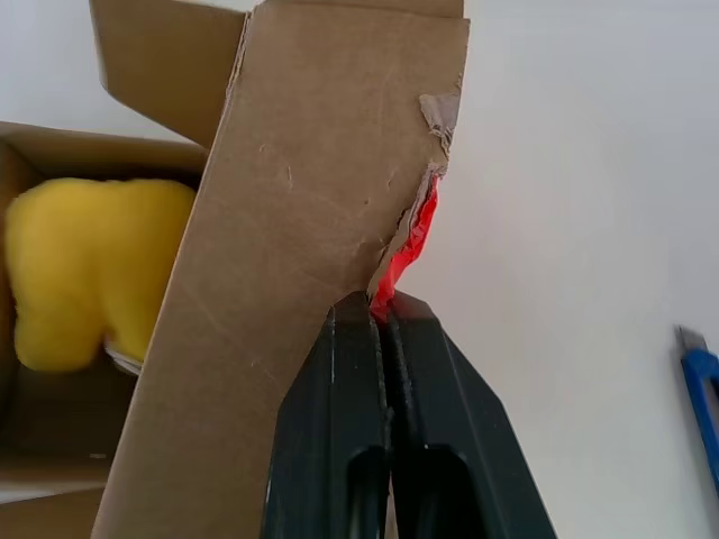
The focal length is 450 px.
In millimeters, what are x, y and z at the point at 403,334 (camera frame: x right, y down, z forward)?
(8, 10, 71)

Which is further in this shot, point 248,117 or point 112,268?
point 112,268

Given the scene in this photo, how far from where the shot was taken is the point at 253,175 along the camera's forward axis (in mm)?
107

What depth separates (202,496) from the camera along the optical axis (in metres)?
0.082

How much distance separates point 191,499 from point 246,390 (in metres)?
0.022

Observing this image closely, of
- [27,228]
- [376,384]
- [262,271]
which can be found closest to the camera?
[376,384]

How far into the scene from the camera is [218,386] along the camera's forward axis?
90mm

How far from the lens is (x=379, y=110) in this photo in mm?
113

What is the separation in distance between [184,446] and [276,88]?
0.284 ft

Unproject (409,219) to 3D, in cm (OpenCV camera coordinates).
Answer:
(1.3, -1.1, 10.2)

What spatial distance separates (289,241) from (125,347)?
10.3cm

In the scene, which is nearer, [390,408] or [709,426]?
[390,408]

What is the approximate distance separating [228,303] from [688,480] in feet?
0.634

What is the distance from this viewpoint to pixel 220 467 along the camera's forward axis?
3.33 inches

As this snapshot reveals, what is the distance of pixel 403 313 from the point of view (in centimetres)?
7.8

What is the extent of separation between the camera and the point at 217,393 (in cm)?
8.9

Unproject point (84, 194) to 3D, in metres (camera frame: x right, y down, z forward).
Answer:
(-0.100, -0.028, 0.164)

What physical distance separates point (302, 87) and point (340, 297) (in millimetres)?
56

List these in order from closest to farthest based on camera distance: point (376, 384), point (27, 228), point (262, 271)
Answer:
point (376, 384) < point (262, 271) < point (27, 228)

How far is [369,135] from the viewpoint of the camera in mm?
111

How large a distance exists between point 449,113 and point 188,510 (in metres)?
0.107

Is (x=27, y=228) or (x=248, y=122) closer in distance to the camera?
(x=248, y=122)

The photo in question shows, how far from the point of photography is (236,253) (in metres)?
0.100
